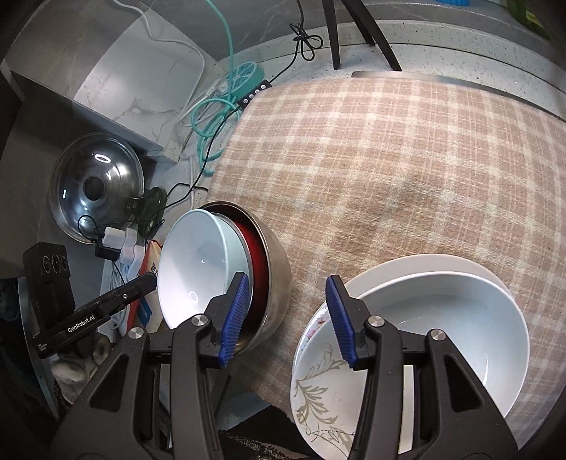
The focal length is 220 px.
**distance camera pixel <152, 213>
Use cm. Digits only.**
44.8

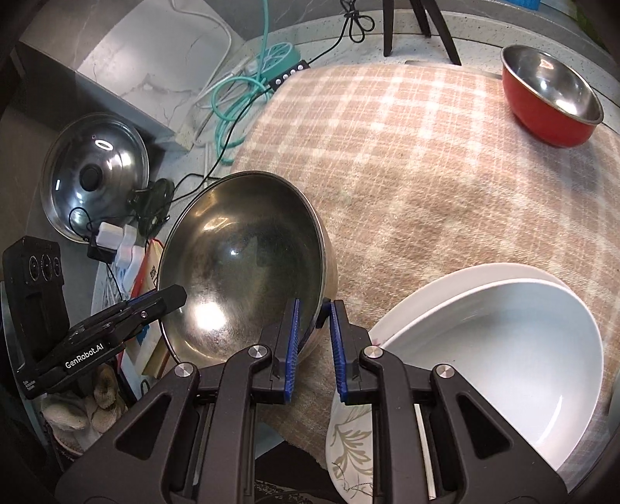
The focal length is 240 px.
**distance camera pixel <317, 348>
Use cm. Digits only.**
17.7

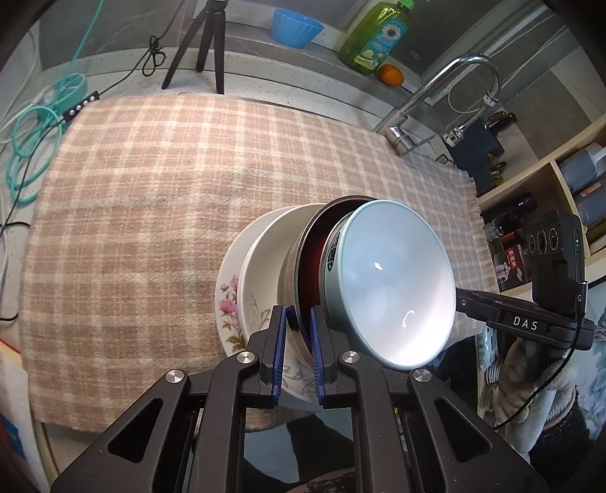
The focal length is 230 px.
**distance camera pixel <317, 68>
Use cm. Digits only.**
38.7

